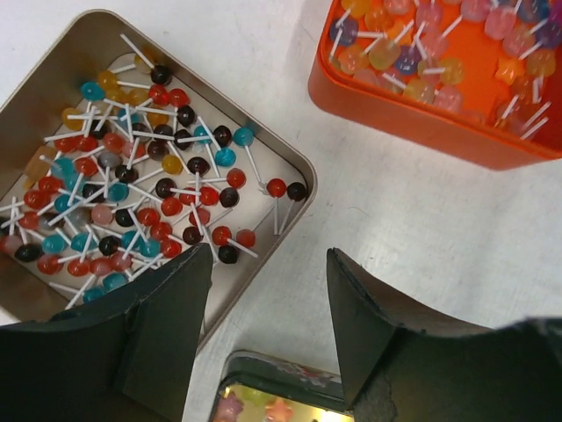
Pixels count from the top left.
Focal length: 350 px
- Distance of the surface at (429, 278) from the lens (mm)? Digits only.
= 274
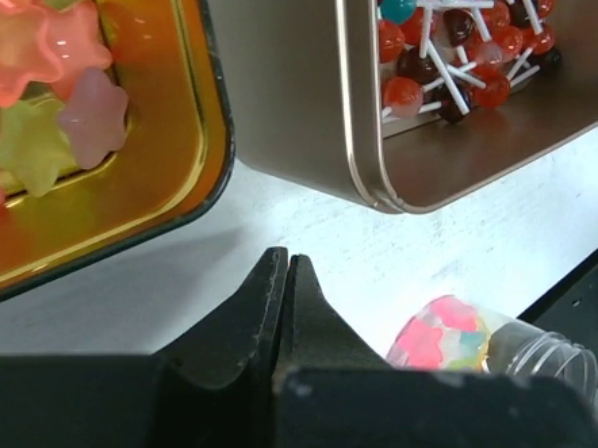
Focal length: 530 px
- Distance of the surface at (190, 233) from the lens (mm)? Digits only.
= 156
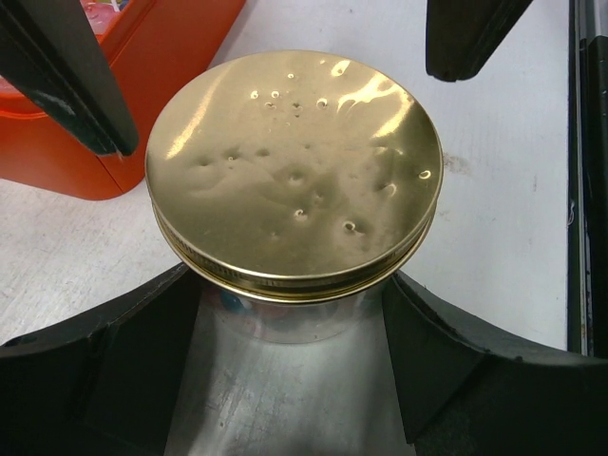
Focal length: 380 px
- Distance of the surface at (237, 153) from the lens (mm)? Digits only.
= 98
